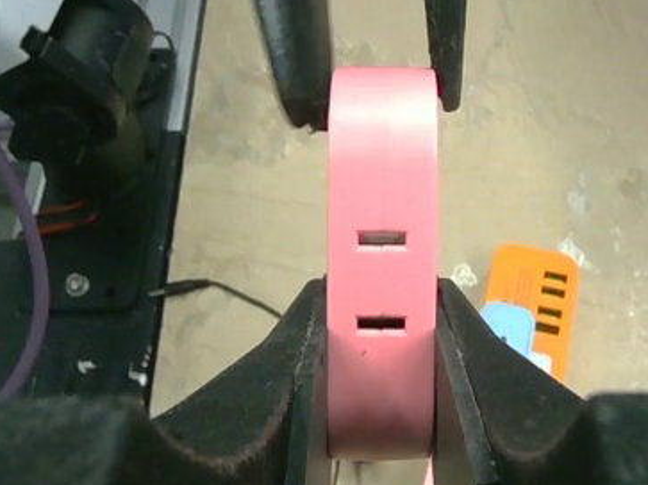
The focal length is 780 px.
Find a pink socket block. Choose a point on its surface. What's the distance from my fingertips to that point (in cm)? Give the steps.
Where the fingertips would meet: at (383, 285), depth ~ 14.8 cm
Pink socket block: at (381, 191), depth ~ 11.3 cm
Ahead = object depth - fingertip depth = 11.3 - 14.8 = -3.5 cm
Right of the fingertips ~ 0.0 cm
Down from the fingertips ~ -2.0 cm
Distance = sqrt(ahead**2 + right**2 + down**2) = sqrt((-3.5)**2 + 0.0**2 + (-2.0)**2) = 4.0 cm
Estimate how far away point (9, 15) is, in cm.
36.2
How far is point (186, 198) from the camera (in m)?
0.503
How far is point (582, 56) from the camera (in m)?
0.570
